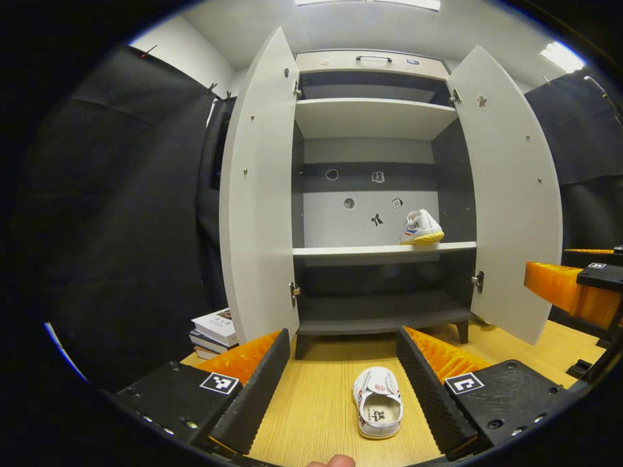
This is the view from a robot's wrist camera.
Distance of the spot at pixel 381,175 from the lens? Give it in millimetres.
approximately 673mm

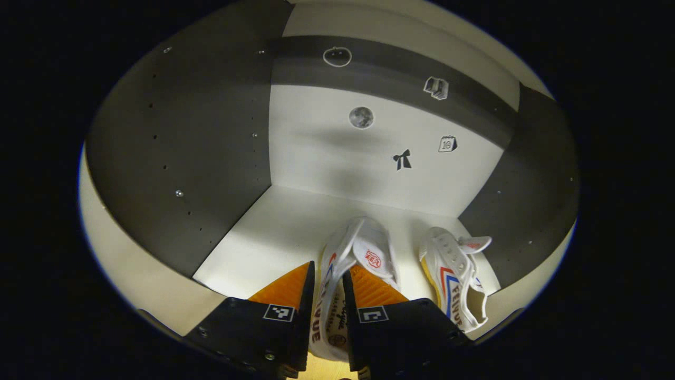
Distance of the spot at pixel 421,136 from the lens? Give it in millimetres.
approximately 225mm

